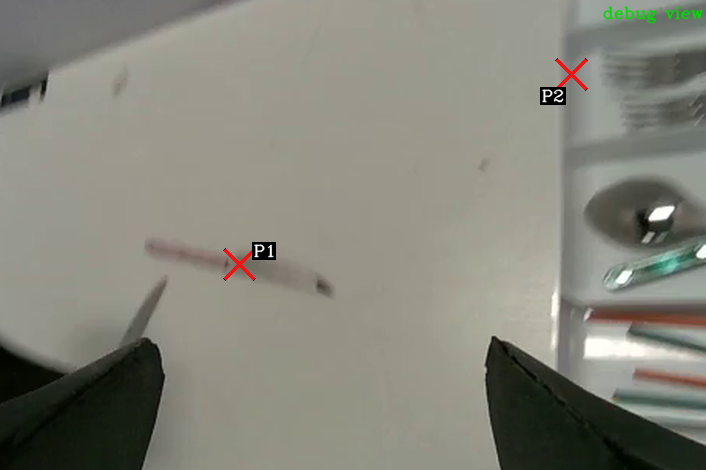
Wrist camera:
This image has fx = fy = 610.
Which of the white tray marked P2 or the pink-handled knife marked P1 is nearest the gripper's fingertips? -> The white tray.
